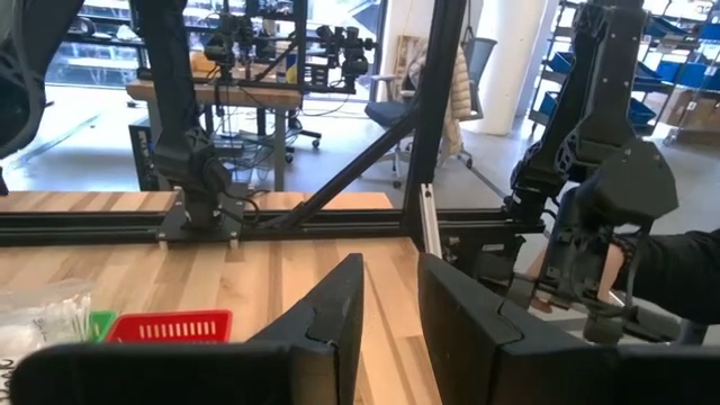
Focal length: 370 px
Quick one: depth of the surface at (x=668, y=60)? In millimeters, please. 4335
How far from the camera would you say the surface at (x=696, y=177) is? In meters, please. 3.809
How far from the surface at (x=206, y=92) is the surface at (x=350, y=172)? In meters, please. 1.440
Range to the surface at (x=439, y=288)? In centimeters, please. 8.4
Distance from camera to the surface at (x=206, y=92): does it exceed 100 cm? yep
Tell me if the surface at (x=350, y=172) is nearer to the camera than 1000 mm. yep
